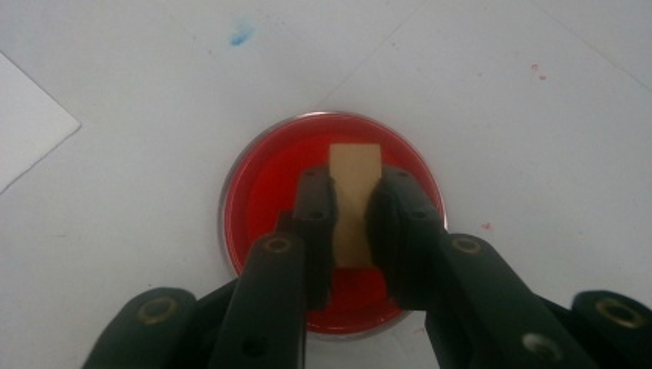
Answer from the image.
### Can you tell me which is farther away, the spot at pixel 76,125 or the spot at pixel 316,317?
spot at pixel 76,125

### How much depth separates the thin tan flat strip at 354,200 from the spot at pixel 40,216 in metres? A rough figure will do.
0.02

### Is the spot at pixel 449,279 nearer the camera than the spot at pixel 632,114, or is it the reverse?
spot at pixel 449,279

### What depth would a depth sensor at the camera report for the spot at pixel 474,212 in metres? A rough figure will do.
0.14

### Let me know the depth of the spot at pixel 192,228. Answer in metres. A rough figure will do.
0.12

### Please determine how far apart the spot at pixel 474,212 and the thin tan flat strip at 354,200 are. Answer in metres. A rough figure will do.
0.07

